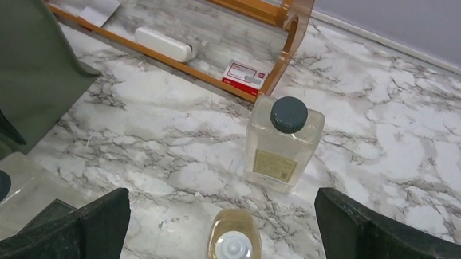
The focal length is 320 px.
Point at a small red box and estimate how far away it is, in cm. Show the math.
Position in the image: (243, 76)
Edge pixels: (226, 69), (261, 85)
Size in the image = √((261 − 226)² + (85 − 69)²) = 38 px
Physical size ≈ 6.6 cm
Distance = focal length × physical size / size in the image = 320 × 6.6 / 38 = 55.6 cm
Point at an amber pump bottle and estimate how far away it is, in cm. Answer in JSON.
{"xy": [234, 257], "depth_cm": 24.6}
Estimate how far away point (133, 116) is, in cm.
50.6
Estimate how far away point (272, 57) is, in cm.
55.7
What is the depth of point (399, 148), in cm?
48.9
